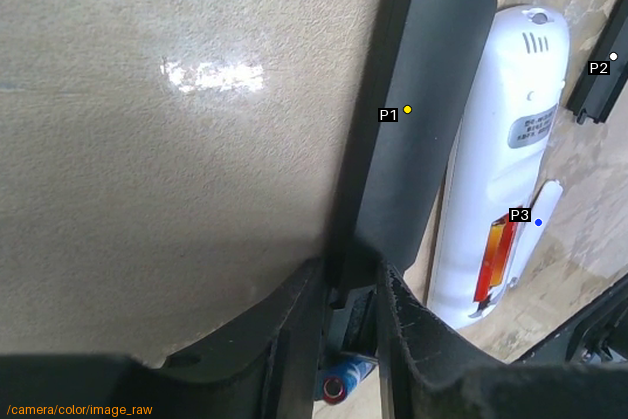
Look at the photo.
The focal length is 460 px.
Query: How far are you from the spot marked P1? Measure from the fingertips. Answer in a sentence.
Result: The separation between the fingertips and the spot marked P1 measures 2.2 inches.
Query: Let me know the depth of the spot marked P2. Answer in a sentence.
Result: Seen from the camera, the spot marked P2 lies at a depth of 8.3 inches.
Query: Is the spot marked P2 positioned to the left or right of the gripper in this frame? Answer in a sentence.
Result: To grasp the spot marked P2, the jaws have to slide right.
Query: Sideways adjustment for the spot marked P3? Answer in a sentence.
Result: Seen from the wrist camera, the spot marked P3 is offset from the fingertips by 3.9 inches to the right.
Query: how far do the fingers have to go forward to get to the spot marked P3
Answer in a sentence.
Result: Counting only the direction the gripper points, the spot marked P3 is ahead of the jaw tips by 2.9 inches.
